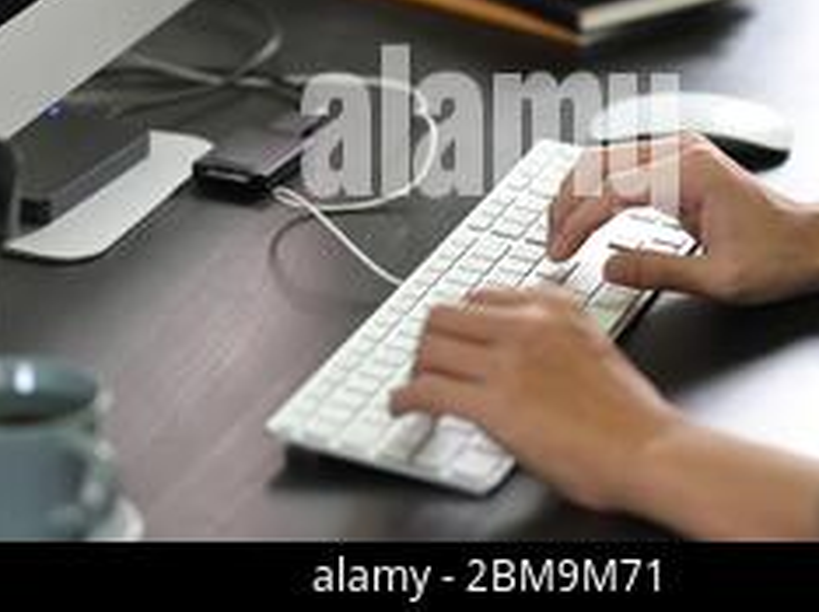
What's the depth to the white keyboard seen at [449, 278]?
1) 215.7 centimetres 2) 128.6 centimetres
1
